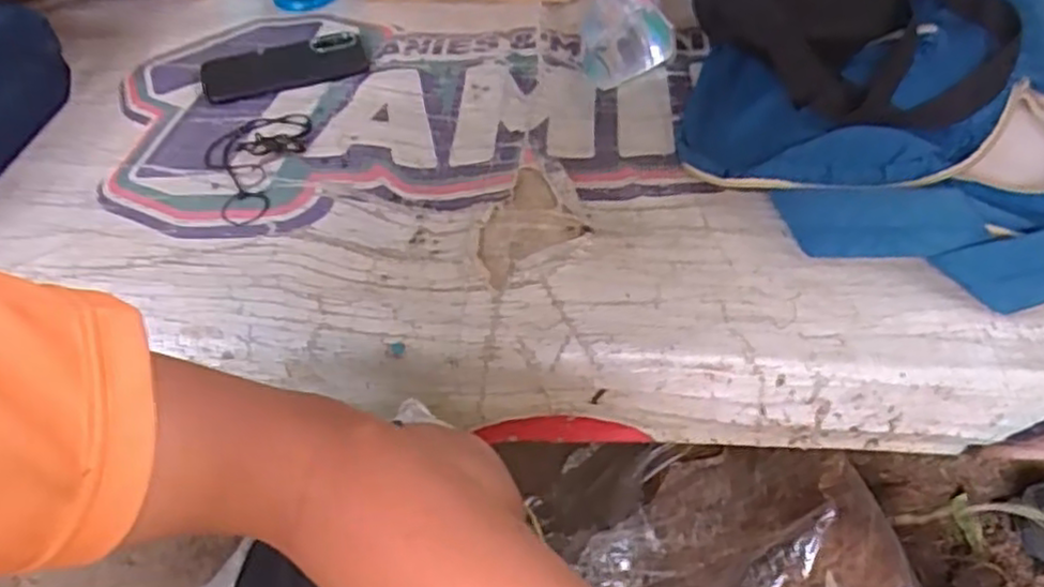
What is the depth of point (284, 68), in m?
0.771
